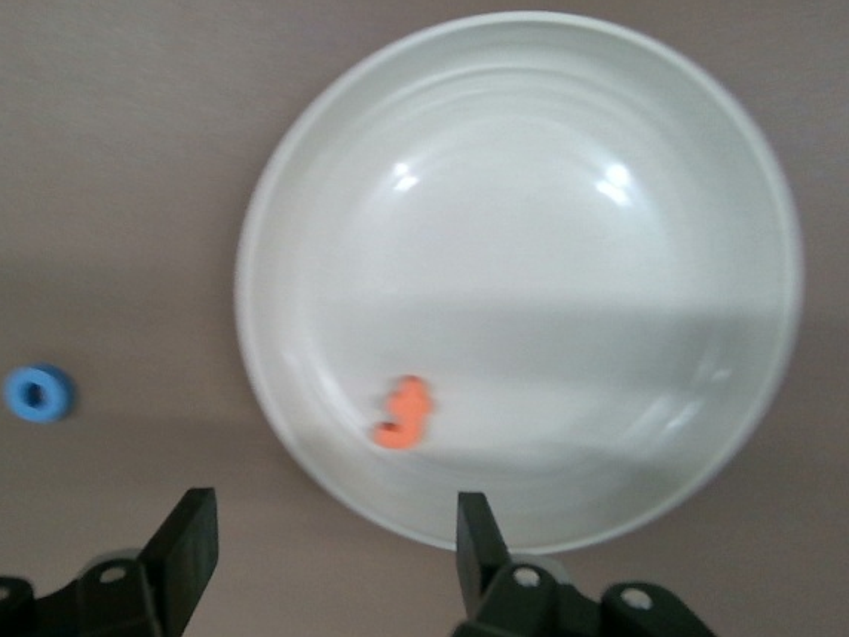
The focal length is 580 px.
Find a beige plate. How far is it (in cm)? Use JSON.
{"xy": [569, 245], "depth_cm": 21.9}
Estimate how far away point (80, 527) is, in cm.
26.4
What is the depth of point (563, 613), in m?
0.107
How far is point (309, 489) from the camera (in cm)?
25.3
